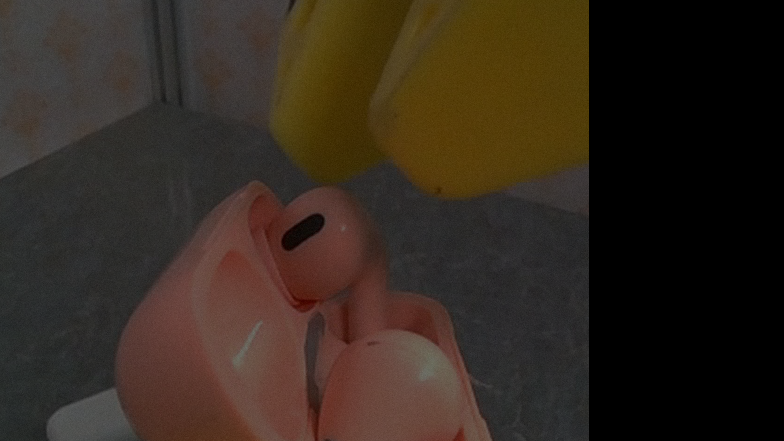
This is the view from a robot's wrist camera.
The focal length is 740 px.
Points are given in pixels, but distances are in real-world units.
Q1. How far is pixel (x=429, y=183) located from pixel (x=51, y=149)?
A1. roughly 79.8 centimeters

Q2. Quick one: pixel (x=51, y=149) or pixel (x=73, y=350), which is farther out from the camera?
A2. pixel (x=51, y=149)

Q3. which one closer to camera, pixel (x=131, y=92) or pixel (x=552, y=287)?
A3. pixel (x=552, y=287)

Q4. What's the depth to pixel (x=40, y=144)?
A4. roughly 81.9 centimeters

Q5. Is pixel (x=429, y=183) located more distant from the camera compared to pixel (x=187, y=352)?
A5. yes

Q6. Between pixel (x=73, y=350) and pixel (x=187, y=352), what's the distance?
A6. roughly 49.4 centimeters

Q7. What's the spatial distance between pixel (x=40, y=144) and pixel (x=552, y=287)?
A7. roughly 55.1 centimeters

